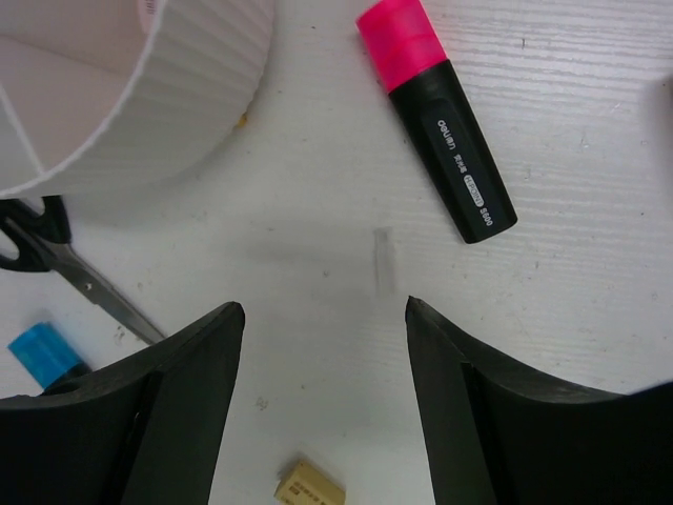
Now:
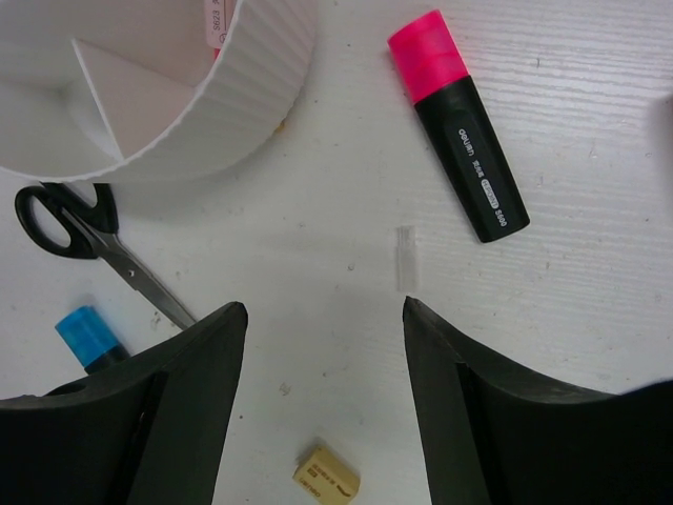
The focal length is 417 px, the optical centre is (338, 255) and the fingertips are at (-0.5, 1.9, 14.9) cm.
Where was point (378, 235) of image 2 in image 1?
[354, 237]
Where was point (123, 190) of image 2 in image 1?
[73, 196]
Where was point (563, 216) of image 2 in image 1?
[552, 211]
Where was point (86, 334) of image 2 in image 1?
[43, 353]
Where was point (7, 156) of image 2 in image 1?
out of view
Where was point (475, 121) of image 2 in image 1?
[456, 110]
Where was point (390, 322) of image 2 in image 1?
[370, 331]
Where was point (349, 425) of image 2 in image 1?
[331, 438]
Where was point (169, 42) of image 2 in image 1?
[100, 28]
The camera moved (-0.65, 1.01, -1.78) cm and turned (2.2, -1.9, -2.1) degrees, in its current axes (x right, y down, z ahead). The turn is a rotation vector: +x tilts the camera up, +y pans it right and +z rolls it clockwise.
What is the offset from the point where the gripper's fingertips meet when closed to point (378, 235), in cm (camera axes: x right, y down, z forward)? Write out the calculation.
Same point in image 1: (354, 237)
Lens distortion: small
Without the rotation = (354, 237) rotated by (-2.2, 1.9, 2.1) degrees = (368, 254)
Shift in y = 254 − 235 = 19 px
Pixels from centre = 254 − 255 = -1 px
Depth = (focal length × move down − pixels from centre × move ahead) ÷ shift = (417 × 1.01 − (-1) × (-1.78)) ÷ 19 = (421.17 − 1.78) ÷ 19 = 419.39 ÷ 19 = 22.1 cm
Right of the camera = (x − centre x) × depth ÷ focal length = (378 − 338) × 22.1 ÷ 417 = 2.1 cm
Down from the camera = (y − centre y) × depth ÷ focal length = (235 − 255) × 22.1 ÷ 417 = -1.1 cm
From the fingertips = (right, down, depth) − fingertips = (2.1, -1.1, 22.1) − (-0.5, 1.9, 14.9) = (2.6, -3.0, 7.2) cm
Between the fingers? no
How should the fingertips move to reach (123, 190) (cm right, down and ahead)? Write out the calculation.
Same point in image 1: (73, 196)
Lens distortion: small
Without the rotation = (73, 196) rotated by (-2.2, 1.9, 2.1) degrees = (95, 204)
Shift in x = 95 − 123 = -28 px
Pixels from centre = 95 − 338 = -243 px
Depth = (focal length × move right − pixels from centre × move ahead) ÷ shift = (417 × (-0.65) − (-243) × (-1.78)) ÷ (-28) = (-271.05 − 432.54) ÷ (-28) = -703.59 ÷ (-28) = 25.1 cm
Right of the camera ≈ -13.1 cm
Down from the camera ≈ -3.9 cm
From the fingertips = (right, down, depth) − fingertips = (-13.1, -3.9, 25.1) − (-0.5, 1.9, 14.9) = (-12.6, -5.8, 10.2) cm
Between the fingers? no
